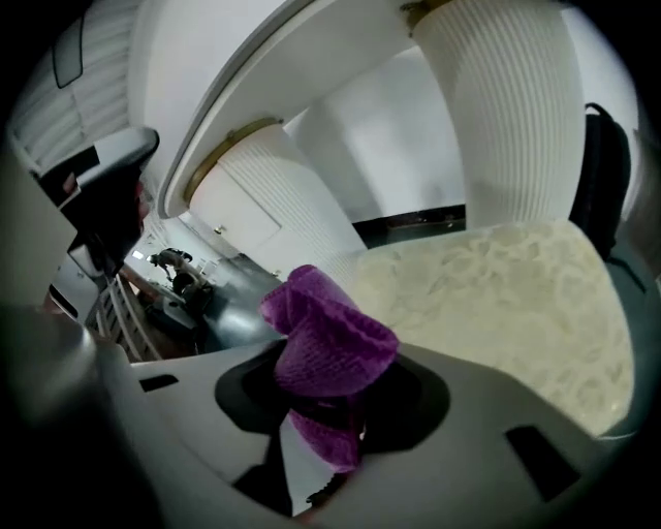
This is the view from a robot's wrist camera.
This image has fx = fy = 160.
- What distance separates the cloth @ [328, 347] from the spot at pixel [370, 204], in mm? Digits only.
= 866
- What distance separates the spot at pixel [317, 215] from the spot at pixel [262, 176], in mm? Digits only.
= 192
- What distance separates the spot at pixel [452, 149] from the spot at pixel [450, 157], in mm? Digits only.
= 38
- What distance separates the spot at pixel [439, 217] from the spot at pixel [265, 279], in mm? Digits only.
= 1598
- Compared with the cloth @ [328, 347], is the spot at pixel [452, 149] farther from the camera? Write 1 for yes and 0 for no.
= 1
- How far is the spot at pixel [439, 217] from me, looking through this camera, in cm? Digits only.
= 72.8
